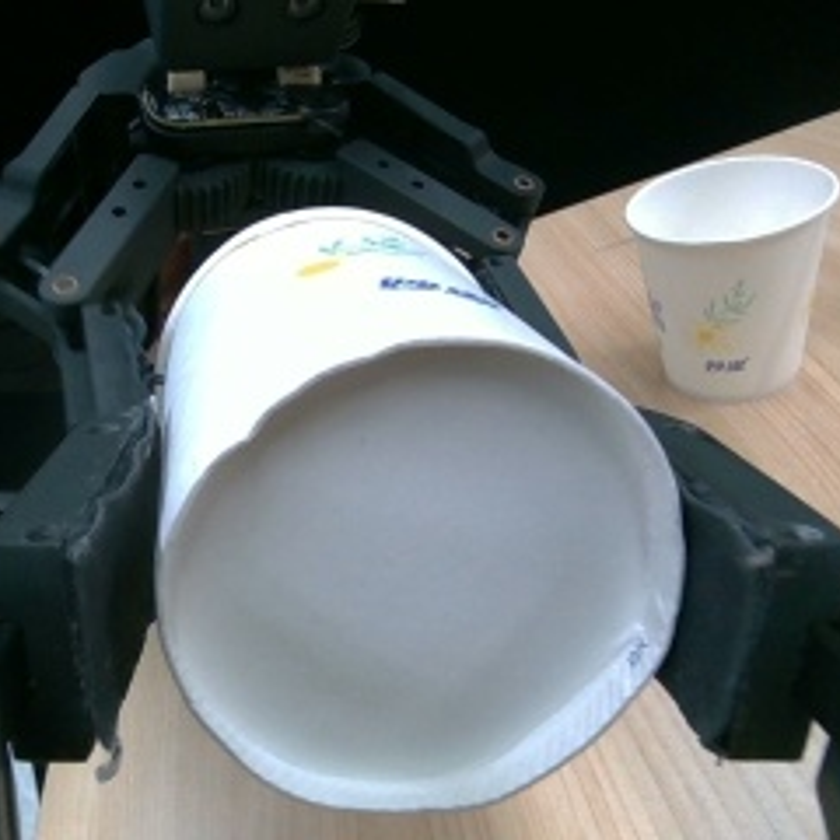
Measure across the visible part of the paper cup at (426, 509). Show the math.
Real size ≈ 5.2 cm
Edges: (162, 509), (677, 509)
Size in the image = 677 − 162 = 515 px
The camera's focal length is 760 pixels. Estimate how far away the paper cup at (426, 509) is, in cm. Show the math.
Distance = focal length × real size / size in the image = 760 × 5.2 / 515 = 7.7 cm
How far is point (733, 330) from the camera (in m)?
0.297
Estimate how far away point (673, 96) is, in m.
0.818
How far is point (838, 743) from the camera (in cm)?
6.7
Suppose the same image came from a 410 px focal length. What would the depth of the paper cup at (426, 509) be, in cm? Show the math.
Distance = focal length × real size / size in the image = 410 × 5.2 / 515 = 4.1 cm
